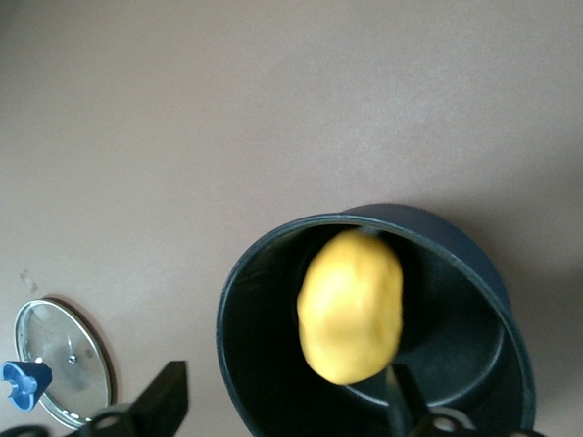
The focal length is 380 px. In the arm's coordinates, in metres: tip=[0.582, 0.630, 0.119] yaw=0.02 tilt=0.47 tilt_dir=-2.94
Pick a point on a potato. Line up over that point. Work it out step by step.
Potato: at (351, 306)
Spot straight below the gripper: (329, 335)
Offset right in the image ≈ 0.010 m
Offset up in the image ≈ 0.017 m
Image right, in the arm's axes = (cos(yaw), sin(yaw)) = (cos(0.02), sin(0.02)) = (1.000, 0.020)
Image up, in the arm's axes = (-sin(yaw), cos(yaw)) = (-0.020, 1.000)
Move = offset right × image right + offset up × image up = 0.010 × (1.000, 0.020) + 0.017 × (-0.020, 1.000) = (0.010, 0.017) m
New position = tip + move = (0.582, 0.630) + (0.010, 0.017) = (0.592, 0.647) m
Length of the move = √(0.010² + 0.017²) = 0.01972 m
Lined up already (within 0.02 m)? 0.01972 < 0.02, so yes
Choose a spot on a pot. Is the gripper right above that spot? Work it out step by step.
Pot: at (246, 323)
Spot straight below the gripper: (329, 335)
Offset right in the image ≈ -0.064 m
Offset up in the image ≈ -0.011 m, ignoring height (the point only appears above the landing spot because of the viewpoint)
Image right, in the arm's axes = (cos(yaw), sin(yaw)) = (cos(0.02), sin(0.02)) = (1.000, 0.020)
Image up, in the arm's axes = (-sin(yaw), cos(yaw)) = (-0.020, 1.000)
Move = offset right × image right + offset up × image up = -0.064 × (1.000, 0.020) + (-0.011) × (-0.020, 1.000) = (-0.064, -0.012) m
New position = tip + move = (0.582, 0.630) + (-0.064, -0.012) = (0.518, 0.618) m
Length of the move = √((-0.064)² + (-0.012)²) = 0.065 m
Lined up (within 0.02 m)? 0.065 ≥ 0.02, so no
